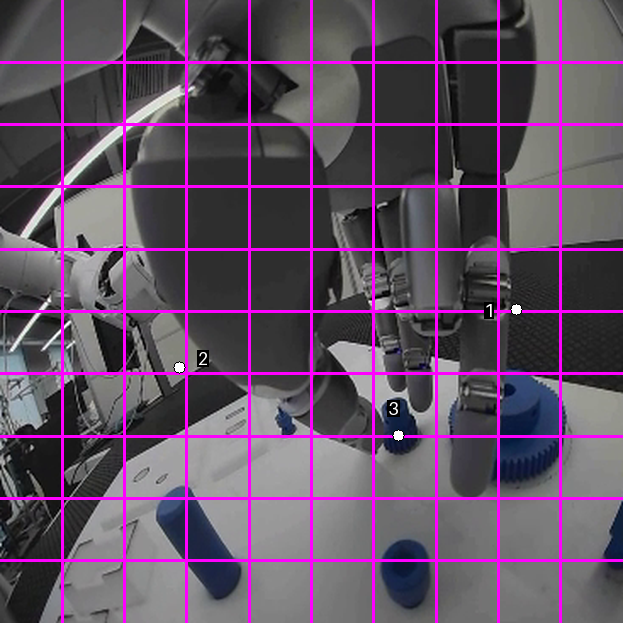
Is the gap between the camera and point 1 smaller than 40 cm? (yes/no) Yes
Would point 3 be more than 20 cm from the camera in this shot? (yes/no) No
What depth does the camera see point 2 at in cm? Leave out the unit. 134.4
